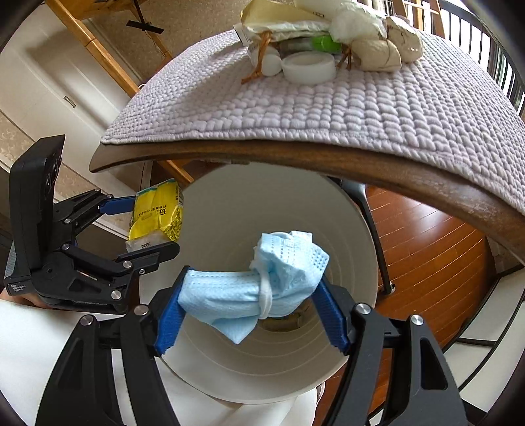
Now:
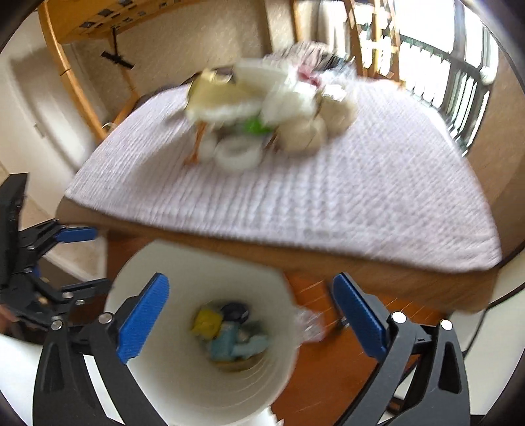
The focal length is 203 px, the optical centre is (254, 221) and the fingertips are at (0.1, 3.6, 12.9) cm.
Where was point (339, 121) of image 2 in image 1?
[408, 52]
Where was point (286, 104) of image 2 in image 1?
[358, 20]
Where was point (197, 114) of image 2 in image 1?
[257, 28]
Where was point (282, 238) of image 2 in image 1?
[382, 144]
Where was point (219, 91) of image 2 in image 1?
[278, 9]
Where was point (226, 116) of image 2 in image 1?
[291, 29]
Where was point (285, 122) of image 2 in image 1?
[359, 37]
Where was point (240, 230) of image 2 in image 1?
[329, 133]
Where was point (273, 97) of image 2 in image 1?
[343, 13]
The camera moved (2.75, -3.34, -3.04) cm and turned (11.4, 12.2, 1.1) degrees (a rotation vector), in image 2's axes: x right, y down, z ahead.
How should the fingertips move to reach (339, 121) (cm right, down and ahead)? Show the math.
Same point in image 1: (408, 52)
Lens distortion: too large to triangulate
Depth by eye ≈ 18.3 cm
Right of the camera ≈ 9.1 cm
Down from the camera ≈ -10.7 cm
From the fingertips = (right, down, depth) - fingertips = (9.1, -10.7, 18.3) - (0.1, 3.6, 12.9) = (9.0, -14.3, 5.4) cm
Between the fingers? no
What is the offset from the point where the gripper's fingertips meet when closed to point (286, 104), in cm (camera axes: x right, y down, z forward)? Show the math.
Same point in image 1: (358, 20)
Lens distortion: too large to triangulate
Depth by eye ≈ 15.9 cm
Right of the camera ≈ 2.9 cm
Down from the camera ≈ -10.5 cm
From the fingertips = (right, down, depth) - fingertips = (2.9, -10.5, 15.9) - (0.1, 3.6, 12.9) = (2.8, -14.1, 3.0) cm
Between the fingers? no
